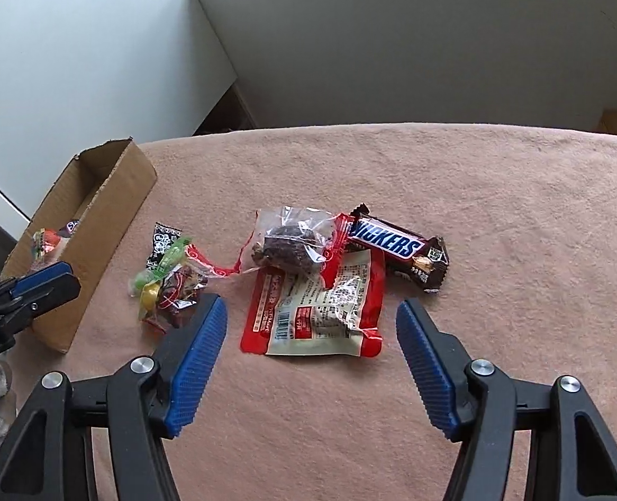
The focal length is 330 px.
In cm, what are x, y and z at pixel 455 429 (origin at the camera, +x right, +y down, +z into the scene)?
(3.4, 4.3, 6.3)

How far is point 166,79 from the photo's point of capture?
0.575 m

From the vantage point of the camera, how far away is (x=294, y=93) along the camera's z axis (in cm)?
77.9

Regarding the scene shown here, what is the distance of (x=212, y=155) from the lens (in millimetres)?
358

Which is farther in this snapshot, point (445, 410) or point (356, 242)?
point (356, 242)

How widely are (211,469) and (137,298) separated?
17.2 cm

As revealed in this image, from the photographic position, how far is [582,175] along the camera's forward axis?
196 mm

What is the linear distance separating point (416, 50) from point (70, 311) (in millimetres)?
758

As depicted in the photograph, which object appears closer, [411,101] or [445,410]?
[445,410]

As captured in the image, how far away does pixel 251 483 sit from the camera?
0.164 metres

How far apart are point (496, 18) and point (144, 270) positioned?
0.732 m

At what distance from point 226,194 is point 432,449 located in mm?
281

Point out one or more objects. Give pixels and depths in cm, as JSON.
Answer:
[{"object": "red-and-white packet", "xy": [323, 312], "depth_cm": 20.1}, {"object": "pink cloth", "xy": [492, 212], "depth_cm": 21.3}]

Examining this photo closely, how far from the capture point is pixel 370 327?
0.643 feet

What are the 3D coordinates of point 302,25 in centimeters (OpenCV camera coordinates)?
(-1.4, -49.8, 60.2)

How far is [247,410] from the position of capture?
0.193 m

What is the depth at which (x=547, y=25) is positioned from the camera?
0.402m

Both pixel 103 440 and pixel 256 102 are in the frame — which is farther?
pixel 256 102
